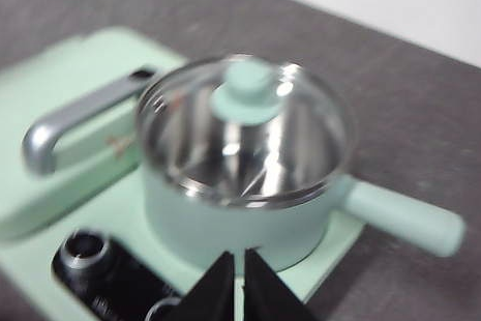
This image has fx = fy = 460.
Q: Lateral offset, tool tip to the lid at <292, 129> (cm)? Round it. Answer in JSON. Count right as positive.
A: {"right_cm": 4}
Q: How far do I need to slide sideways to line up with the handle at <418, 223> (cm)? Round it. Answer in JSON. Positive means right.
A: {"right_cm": 12}
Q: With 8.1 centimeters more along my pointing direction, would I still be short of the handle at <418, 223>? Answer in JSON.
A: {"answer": true}
